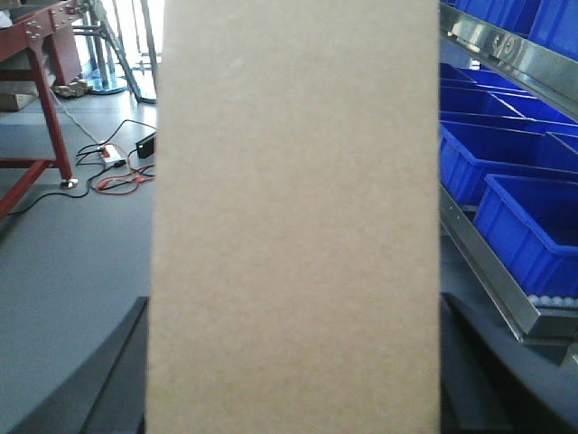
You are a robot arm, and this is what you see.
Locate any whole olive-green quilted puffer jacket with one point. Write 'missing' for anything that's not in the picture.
missing
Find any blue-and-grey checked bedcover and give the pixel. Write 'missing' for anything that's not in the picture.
missing
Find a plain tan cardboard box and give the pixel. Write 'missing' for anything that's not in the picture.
column 293, row 181
